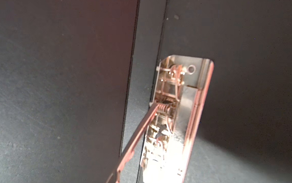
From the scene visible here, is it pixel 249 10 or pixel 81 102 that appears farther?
pixel 81 102

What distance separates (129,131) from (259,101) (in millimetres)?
92

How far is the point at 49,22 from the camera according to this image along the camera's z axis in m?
0.108

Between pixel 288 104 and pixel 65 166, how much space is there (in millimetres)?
155

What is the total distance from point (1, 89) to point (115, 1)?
10.0 centimetres

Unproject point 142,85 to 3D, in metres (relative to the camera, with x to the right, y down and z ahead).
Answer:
(-0.004, -0.004, 0.138)

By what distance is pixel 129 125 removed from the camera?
0.150 metres

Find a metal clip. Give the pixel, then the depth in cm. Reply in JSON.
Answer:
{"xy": [174, 132], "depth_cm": 12.6}

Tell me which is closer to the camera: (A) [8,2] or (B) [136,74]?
(A) [8,2]

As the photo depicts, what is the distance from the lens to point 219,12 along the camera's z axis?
10.9 cm

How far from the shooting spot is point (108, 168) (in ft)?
0.529

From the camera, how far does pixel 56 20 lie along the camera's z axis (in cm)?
11.0

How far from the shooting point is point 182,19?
120mm

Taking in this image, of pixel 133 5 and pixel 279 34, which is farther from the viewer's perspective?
pixel 133 5

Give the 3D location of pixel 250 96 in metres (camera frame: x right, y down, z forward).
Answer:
(0.054, 0.003, 0.105)

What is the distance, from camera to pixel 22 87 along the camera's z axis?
0.108 meters

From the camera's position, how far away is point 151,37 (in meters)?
0.131

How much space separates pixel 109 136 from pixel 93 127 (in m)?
0.018
